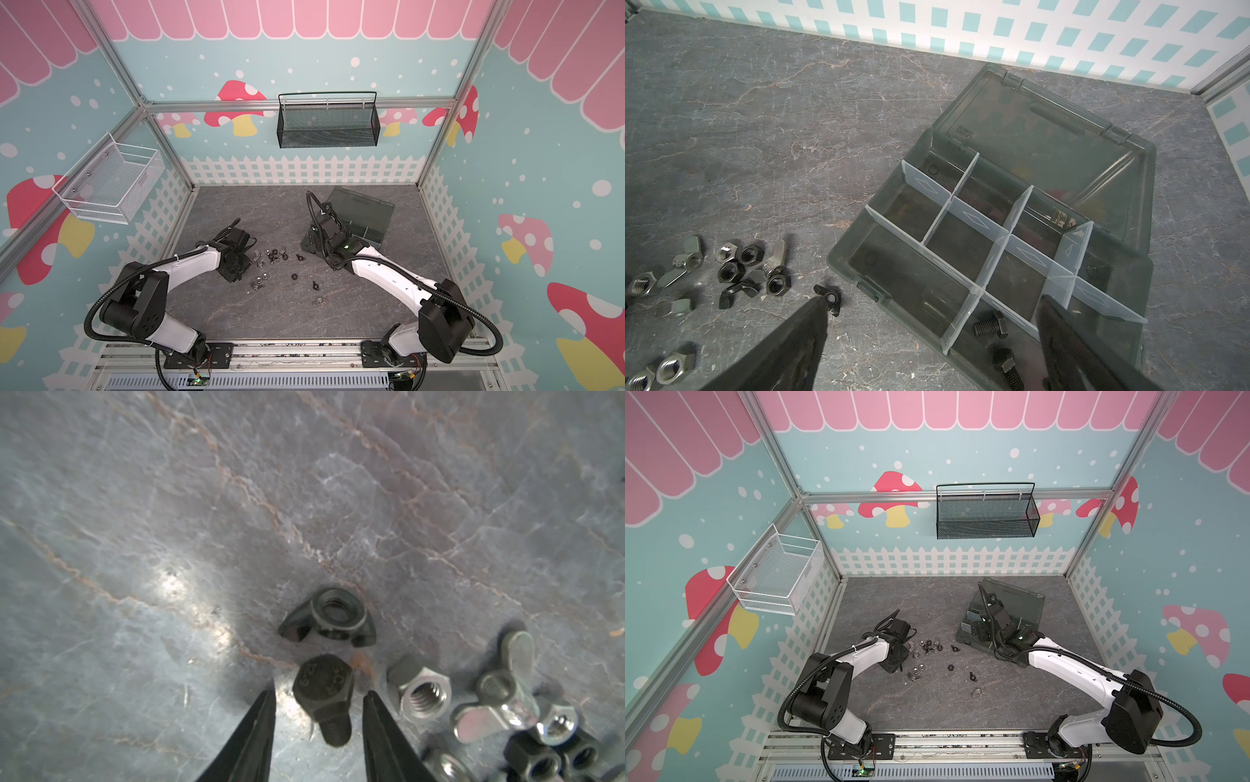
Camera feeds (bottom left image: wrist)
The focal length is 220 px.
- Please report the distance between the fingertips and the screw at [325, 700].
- 0.019 m
